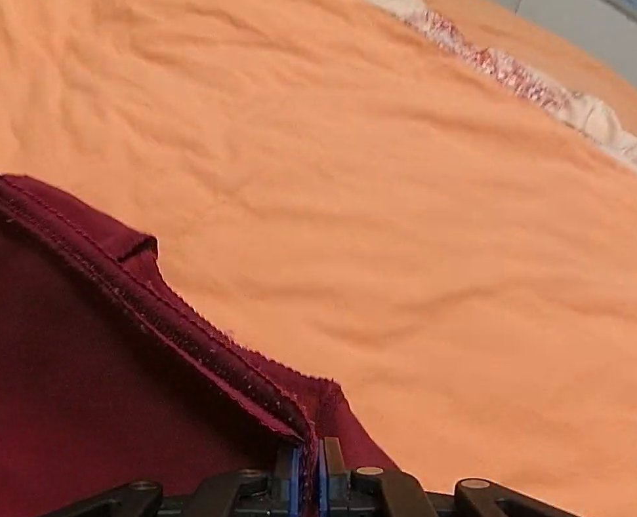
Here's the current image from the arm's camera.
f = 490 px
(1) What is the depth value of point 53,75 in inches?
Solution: 16.8 in from the camera.
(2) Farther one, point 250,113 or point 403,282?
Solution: Point 250,113, I'd say.
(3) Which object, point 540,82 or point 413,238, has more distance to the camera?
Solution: Point 540,82 is farther.
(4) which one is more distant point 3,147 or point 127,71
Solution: Point 127,71, I'd say.
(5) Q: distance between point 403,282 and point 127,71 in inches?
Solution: Approximately 13.0 in.
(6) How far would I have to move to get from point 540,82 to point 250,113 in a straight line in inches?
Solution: I'd say 16.2 in.
